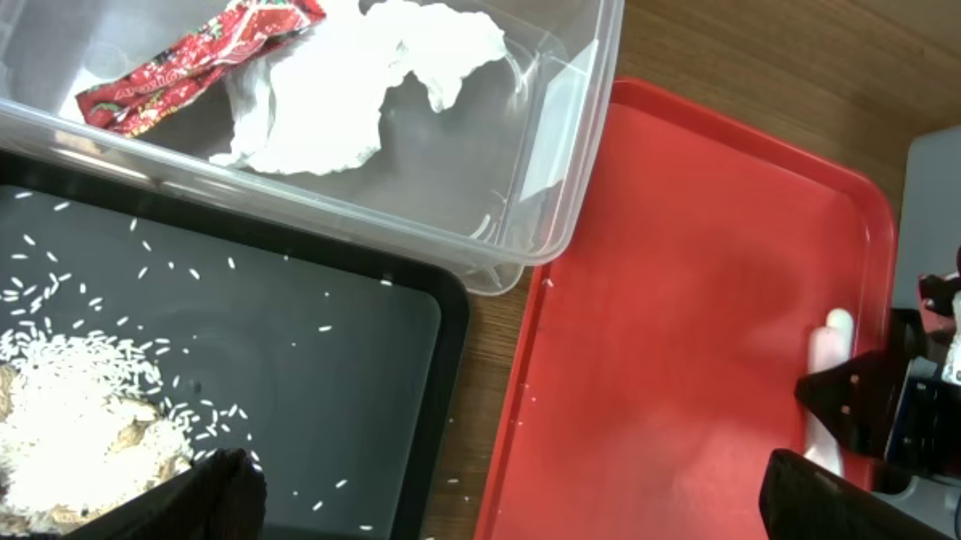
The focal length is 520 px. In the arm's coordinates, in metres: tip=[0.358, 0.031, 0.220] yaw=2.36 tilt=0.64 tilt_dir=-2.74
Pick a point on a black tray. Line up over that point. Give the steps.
Black tray: at (321, 371)
Going straight down, the gripper lands at: (405, 393)
Offset right in the picture ≈ -0.049 m
Offset up in the picture ≈ 0.012 m
Picture right, in the arm's axes = (cos(yaw), sin(yaw)) = (cos(2.36), sin(2.36)) = (-0.710, 0.704)
Picture up, in the arm's axes = (-sin(yaw), cos(yaw)) = (-0.704, -0.710)
Move = offset right × picture right + offset up × picture up = -0.049 × (-0.710, 0.704) + 0.012 × (-0.704, -0.710) = (0.026, -0.043) m
Target = tip + move = (0.358, 0.031) + (0.026, -0.043) = (0.384, -0.012) m
Distance to move = √(0.026² + (-0.043)²) = 0.050 m
Lined up already (within 0.02 m)? 0.050 ≥ 0.02, so no
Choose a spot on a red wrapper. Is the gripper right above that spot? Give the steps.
Red wrapper: at (192, 57)
Going straight down, the gripper lands at: (405, 393)
Offset right in the picture ≈ -0.122 m
Offset up in the picture ≈ 0.178 m
Picture right, in the arm's axes = (cos(yaw), sin(yaw)) = (cos(2.36), sin(2.36)) = (-0.710, 0.704)
Picture up, in the arm's axes = (-sin(yaw), cos(yaw)) = (-0.704, -0.710)
Move = offset right × picture right + offset up × picture up = -0.122 × (-0.710, 0.704) + 0.178 × (-0.704, -0.710) = (-0.039, -0.212) m
Target = tip + move = (0.358, 0.031) + (-0.039, -0.212) = (0.319, -0.181) m
Distance to move = √((-0.039)² + (-0.212)²) = 0.216 m
Lined up (within 0.02 m)? 0.216 ≥ 0.02, so no
